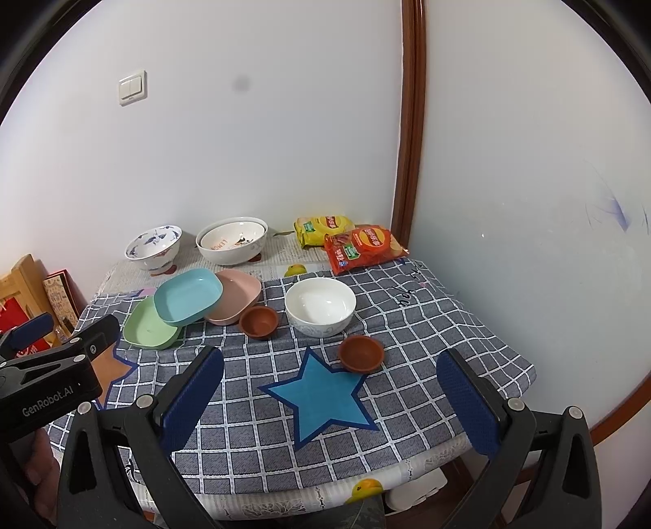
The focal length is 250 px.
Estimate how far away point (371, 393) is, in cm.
33.8
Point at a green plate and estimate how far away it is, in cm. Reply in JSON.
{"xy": [145, 329], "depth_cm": 40.8}
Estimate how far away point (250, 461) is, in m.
0.248
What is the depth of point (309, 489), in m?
0.225
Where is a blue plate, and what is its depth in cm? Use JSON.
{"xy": [191, 294], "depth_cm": 45.5}
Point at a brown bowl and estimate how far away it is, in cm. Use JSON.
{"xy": [360, 353], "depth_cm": 38.8}
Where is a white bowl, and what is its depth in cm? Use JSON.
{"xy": [320, 305], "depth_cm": 46.6}
